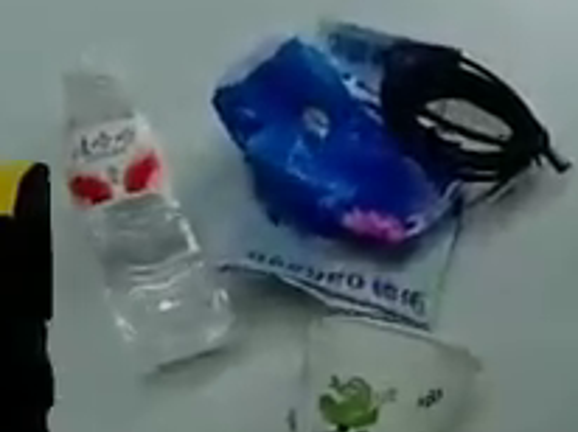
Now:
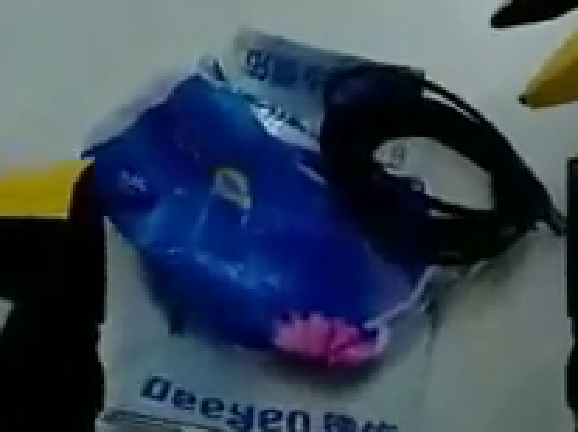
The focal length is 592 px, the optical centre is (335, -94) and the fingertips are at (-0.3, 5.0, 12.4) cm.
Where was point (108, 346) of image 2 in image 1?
[221, 231]
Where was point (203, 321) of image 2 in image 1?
[292, 213]
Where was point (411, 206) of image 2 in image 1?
[445, 142]
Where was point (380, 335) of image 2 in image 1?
[417, 225]
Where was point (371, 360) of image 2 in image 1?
[409, 241]
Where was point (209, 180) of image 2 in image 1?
[300, 115]
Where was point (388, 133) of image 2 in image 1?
[433, 94]
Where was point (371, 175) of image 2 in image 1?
[418, 120]
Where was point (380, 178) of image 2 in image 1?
[424, 123]
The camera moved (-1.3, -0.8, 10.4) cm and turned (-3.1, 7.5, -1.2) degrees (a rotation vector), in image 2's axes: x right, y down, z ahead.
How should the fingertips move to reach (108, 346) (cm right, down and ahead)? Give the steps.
In image 1: (221, 231)
Lens distortion: too large to triangulate
Depth ≈ 15.6 cm
Right of the camera ≈ -8.1 cm
Down from the camera ≈ 15.7 cm
From the fingertips = (right, down, depth) - fingertips = (-8.1, 15.7, 15.6) - (-0.3, 5.0, 12.4) = (-7.8, 10.7, 3.2) cm
If I closed now, would that point be between the fingertips? no
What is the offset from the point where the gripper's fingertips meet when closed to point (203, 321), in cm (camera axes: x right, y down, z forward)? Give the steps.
In image 1: (292, 213)
Lens distortion: too large to triangulate
Depth ≈ 16.9 cm
Right of the camera ≈ -4.7 cm
Down from the camera ≈ 14.7 cm
From the fingertips = (right, down, depth) - fingertips = (-4.7, 14.7, 16.9) - (-0.3, 5.0, 12.4) = (-4.4, 9.7, 4.5) cm
If I closed now, would that point be between the fingertips? no
